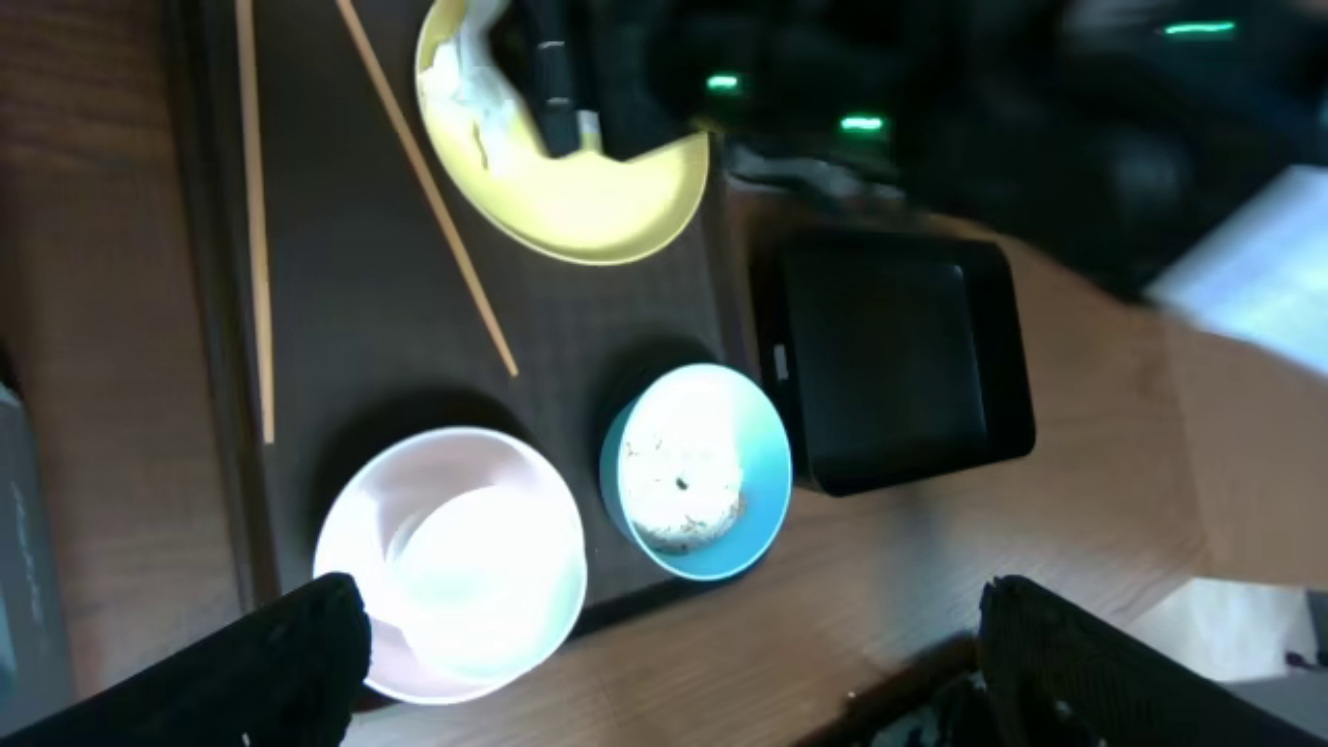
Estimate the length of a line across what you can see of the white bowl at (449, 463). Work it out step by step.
Actual size ≈ 12.3 cm
Opposite edges: (399, 443), (513, 680)
Size in the image = sqrt((513 - 399)^2 + (680 - 443)^2) = 263 px
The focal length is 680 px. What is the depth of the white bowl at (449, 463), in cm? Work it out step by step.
Depth = focal length * actual size / size in the image = 680 * 12.3 / 263 = 31.8 cm
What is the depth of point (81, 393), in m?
0.274
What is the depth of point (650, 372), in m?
0.421
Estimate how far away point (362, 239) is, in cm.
33.8
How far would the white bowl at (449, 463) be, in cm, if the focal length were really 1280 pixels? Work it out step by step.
Depth = focal length * actual size / size in the image = 1280 * 12.3 / 263 = 59.9 cm
